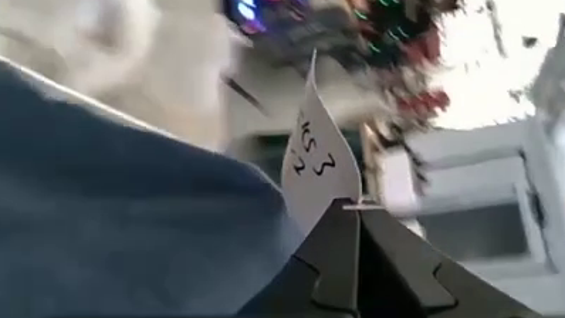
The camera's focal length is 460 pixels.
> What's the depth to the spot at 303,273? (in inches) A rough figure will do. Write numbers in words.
Three inches.
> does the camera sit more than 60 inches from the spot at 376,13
Yes.
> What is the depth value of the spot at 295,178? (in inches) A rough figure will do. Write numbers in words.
Five inches.
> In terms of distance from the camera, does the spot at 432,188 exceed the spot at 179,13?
Yes.
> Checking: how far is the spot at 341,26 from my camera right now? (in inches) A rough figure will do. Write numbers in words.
One hundred ten inches.
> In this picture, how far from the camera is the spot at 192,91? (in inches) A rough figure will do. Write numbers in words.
Nineteen inches.
